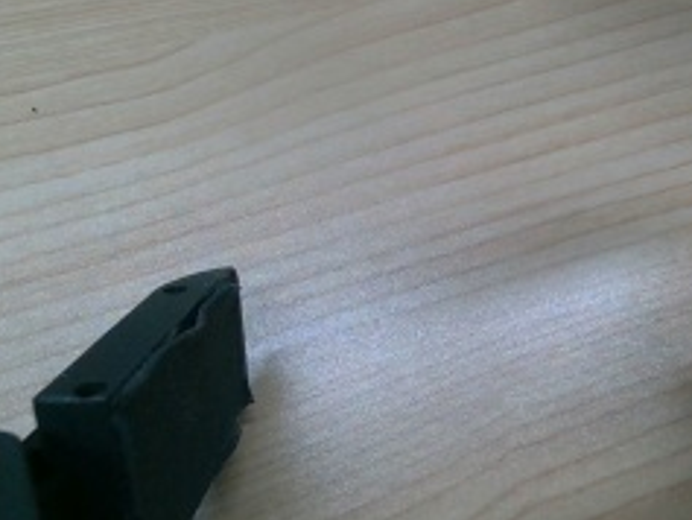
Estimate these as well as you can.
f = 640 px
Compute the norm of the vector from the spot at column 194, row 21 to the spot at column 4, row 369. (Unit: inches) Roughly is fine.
3
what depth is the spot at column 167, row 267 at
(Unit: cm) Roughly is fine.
12
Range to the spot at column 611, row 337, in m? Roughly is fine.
0.10
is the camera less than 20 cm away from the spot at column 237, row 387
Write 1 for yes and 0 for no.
1
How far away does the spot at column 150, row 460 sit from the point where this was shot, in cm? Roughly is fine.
7
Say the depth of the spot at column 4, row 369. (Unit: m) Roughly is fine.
0.11
